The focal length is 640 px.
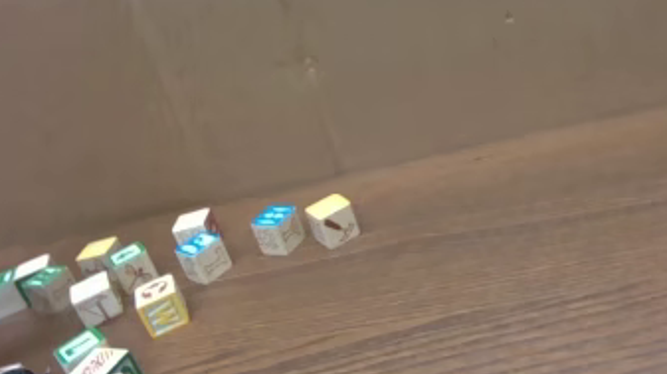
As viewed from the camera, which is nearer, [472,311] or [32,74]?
[472,311]

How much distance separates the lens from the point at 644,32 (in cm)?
54.2

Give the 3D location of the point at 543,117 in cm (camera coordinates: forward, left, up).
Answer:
(59.4, -20.0, 6.6)

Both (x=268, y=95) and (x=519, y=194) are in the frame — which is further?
(x=268, y=95)

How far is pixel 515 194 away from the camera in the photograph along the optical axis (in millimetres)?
510

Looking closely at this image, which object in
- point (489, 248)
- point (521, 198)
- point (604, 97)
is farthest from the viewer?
point (604, 97)

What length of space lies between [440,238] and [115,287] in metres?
0.284

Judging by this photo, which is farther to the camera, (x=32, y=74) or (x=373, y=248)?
(x=32, y=74)

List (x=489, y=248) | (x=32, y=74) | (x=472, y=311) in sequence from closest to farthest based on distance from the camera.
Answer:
(x=472, y=311) < (x=489, y=248) < (x=32, y=74)

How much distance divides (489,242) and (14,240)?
601 millimetres

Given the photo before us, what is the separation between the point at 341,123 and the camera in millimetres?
638

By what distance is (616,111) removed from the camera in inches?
22.73

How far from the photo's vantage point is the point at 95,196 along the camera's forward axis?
0.744 meters

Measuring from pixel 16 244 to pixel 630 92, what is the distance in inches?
27.98

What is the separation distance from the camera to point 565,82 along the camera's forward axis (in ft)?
1.887

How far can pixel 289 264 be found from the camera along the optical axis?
53.0cm

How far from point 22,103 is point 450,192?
1.523 ft

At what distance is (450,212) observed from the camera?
0.521 m

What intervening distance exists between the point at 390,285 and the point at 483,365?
11.3 centimetres

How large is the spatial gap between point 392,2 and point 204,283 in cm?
29.5

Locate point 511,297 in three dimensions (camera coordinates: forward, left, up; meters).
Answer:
(0.400, -0.113, -0.070)

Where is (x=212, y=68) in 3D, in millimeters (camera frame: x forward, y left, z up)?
(637, 116, 116)

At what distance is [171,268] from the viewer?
1.948 ft
